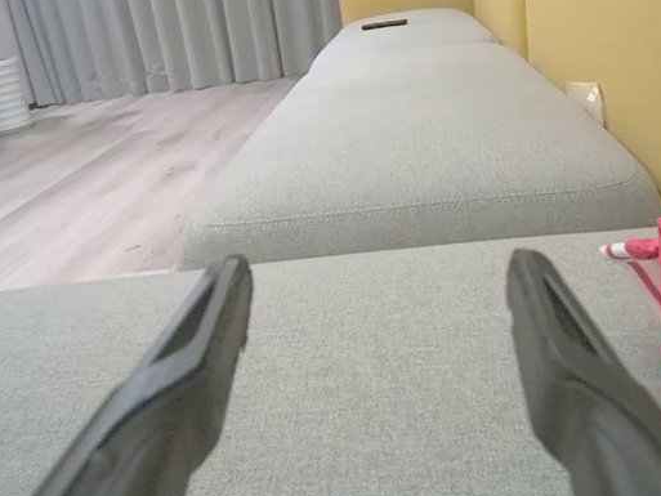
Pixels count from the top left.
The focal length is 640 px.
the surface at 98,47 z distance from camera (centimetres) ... 393.1
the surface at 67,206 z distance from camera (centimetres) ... 202.6
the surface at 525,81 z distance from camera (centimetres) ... 104.4
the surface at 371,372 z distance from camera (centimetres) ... 32.7
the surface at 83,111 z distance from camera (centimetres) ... 376.7
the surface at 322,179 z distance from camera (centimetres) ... 74.5
